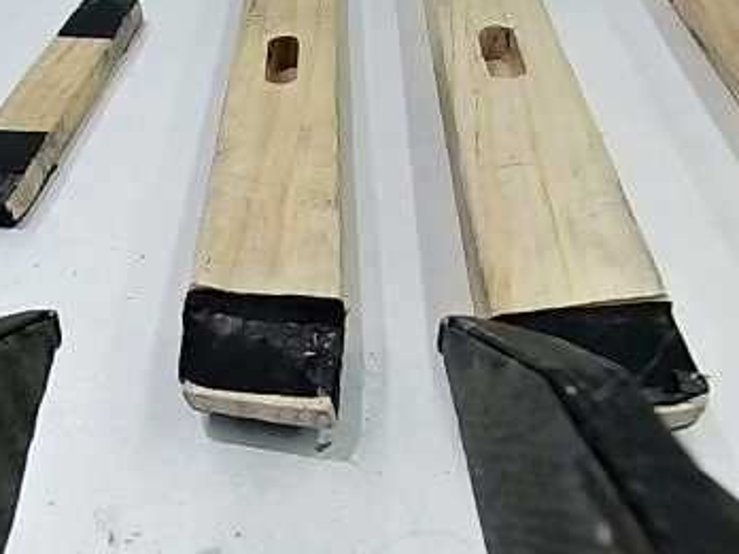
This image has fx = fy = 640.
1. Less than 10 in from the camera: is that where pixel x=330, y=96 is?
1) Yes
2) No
1)
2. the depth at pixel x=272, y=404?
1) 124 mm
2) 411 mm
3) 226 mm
1)
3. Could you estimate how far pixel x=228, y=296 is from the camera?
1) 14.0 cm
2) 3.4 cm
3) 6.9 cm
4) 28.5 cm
1)
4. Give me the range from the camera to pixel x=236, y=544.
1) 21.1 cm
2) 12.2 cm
2)
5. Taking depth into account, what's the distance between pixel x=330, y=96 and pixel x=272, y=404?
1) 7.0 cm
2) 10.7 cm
2)
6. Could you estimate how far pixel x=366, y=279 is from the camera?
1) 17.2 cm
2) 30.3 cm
1)
